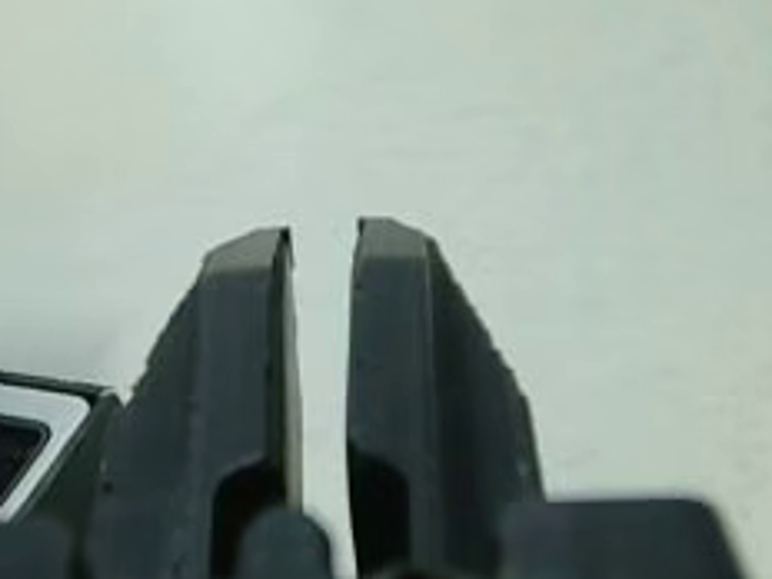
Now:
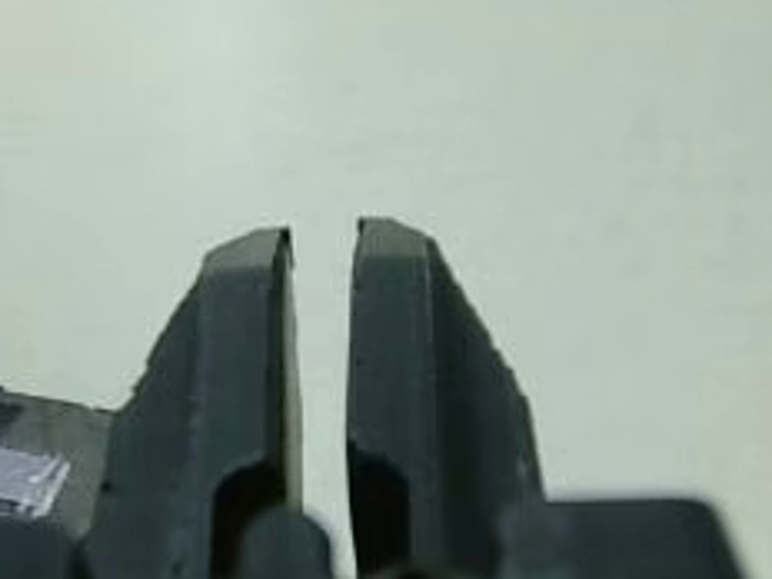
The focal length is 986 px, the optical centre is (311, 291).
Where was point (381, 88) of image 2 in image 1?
[391, 15]
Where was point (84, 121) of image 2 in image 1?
[82, 54]
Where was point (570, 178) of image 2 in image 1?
[591, 106]
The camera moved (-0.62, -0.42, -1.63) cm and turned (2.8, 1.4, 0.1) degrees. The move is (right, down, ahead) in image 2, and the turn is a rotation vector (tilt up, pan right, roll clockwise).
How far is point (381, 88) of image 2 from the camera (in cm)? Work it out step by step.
Same point in image 1: (391, 15)
Lens distortion: small
With the camera's turn undone = (391, 15) rotated by (-2.8, -1.4, -0.1) degrees = (366, 67)
Parallax in y = 67 - 88 = -21 px
Pixels from centre = 67 - 291 = -224 px
Depth = (focal length * move down - pixels from centre * move ahead) / parallax = (986 * (-0.42) - (-224) * (-1.63)) / (-21) = (-414.12 - 365.12) / (-21) = -779.24 / (-21) = 37.1 cm
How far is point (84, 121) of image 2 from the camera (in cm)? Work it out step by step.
Same point in image 1: (82, 54)
Lens distortion: small
With the camera's turn undone = (82, 54) rotated by (-2.8, -1.4, -0.1) degrees = (59, 104)
Parallax in x = 59 - 84 = -25 px
Pixels from centre = 59 - 311 = -252 px
Depth = (focal length * move right - pixels from centre * move ahead) / parallax = (986 * (-0.62) - (-252) * (-1.63)) / (-25) = (-611.32 - 410.76) / (-25) = -1022.08 / (-25) = 40.9 cm
